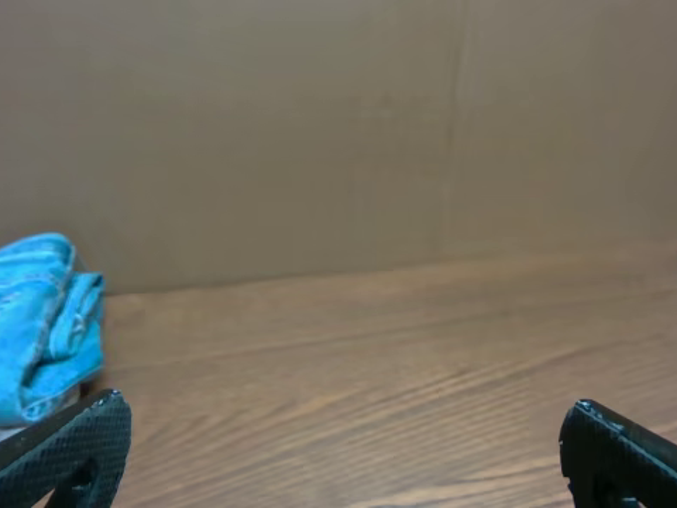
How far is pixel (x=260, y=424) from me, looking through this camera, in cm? About 40.6 centimetres
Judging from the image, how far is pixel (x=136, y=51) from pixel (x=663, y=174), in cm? About 83.0 centimetres
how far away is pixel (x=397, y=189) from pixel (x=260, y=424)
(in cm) About 37.8 centimetres
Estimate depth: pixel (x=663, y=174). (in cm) About 76.9 centimetres
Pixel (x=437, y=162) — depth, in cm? About 65.2 centimetres
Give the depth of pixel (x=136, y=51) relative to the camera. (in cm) About 50.2 centimetres
